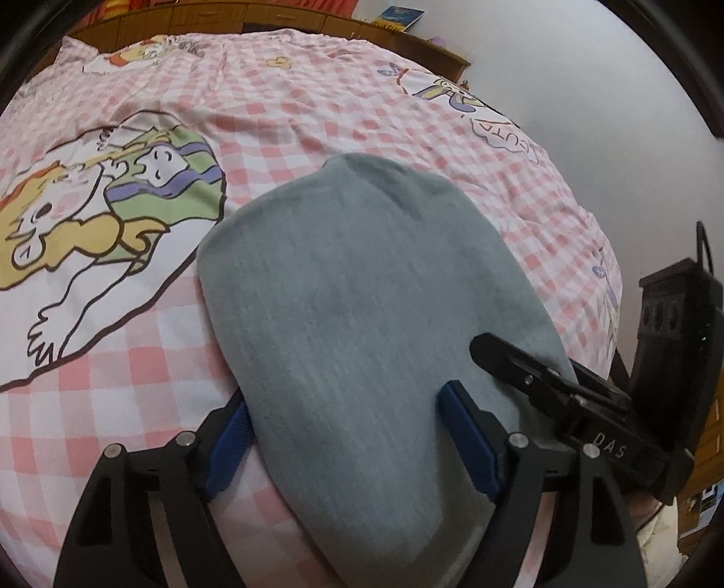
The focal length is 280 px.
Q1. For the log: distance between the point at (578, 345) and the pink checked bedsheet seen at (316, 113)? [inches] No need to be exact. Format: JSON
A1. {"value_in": 14}

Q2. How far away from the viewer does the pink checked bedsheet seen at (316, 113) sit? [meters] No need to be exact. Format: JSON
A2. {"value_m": 0.24}

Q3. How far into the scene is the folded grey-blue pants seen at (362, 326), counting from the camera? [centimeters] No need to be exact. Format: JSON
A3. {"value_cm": 11}

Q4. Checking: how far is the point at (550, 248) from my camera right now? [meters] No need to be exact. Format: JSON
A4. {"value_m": 0.27}

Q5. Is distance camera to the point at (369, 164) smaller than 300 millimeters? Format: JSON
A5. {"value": true}

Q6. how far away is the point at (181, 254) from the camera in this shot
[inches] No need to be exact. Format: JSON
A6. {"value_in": 5}

